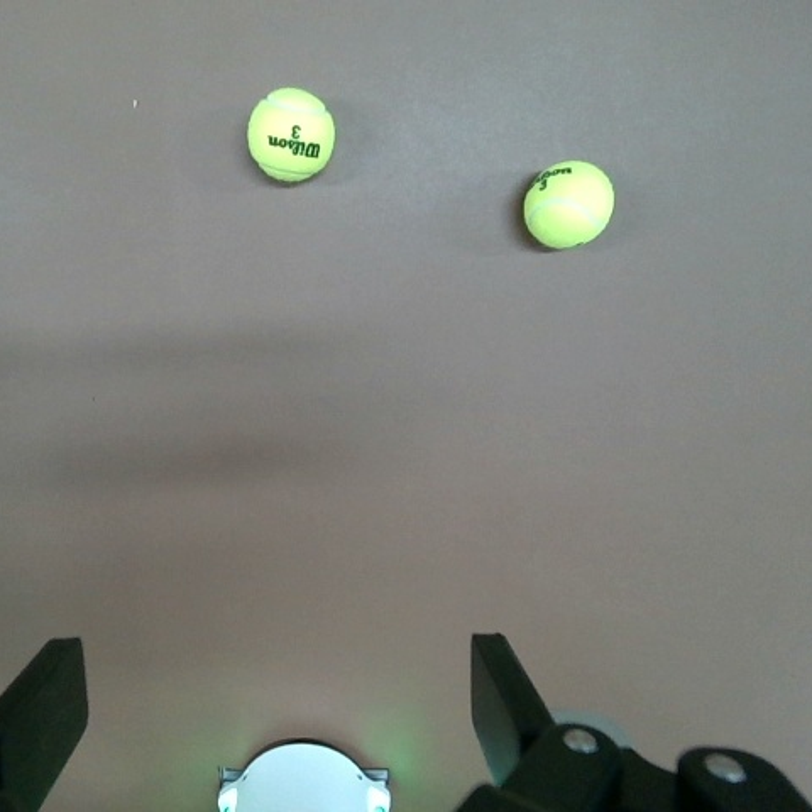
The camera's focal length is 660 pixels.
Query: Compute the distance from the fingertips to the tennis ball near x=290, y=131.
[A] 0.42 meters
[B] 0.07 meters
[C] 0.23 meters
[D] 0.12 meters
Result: A
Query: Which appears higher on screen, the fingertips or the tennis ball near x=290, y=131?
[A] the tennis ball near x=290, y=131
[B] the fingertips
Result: A
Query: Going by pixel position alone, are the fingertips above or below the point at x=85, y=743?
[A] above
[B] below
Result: A
